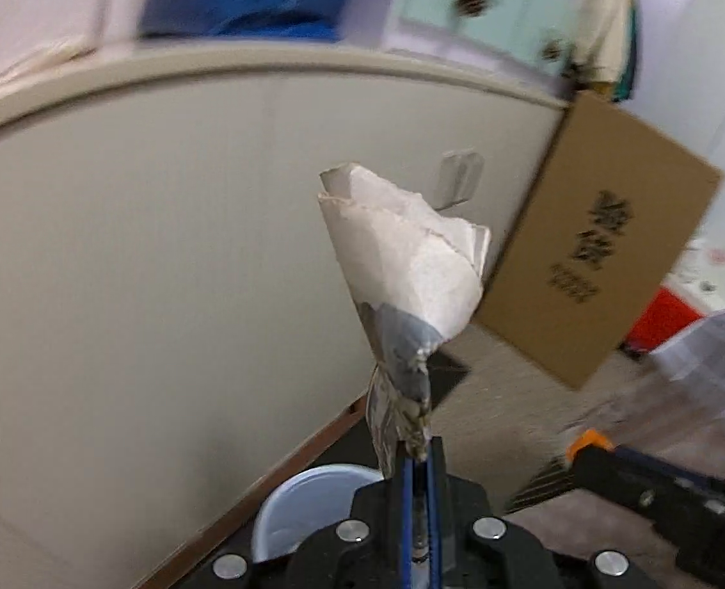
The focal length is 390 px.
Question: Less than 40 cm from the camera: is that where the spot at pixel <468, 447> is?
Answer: no

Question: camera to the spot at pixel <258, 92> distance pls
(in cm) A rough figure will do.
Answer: 28 cm

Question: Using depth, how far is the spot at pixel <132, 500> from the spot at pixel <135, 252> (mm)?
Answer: 338 mm

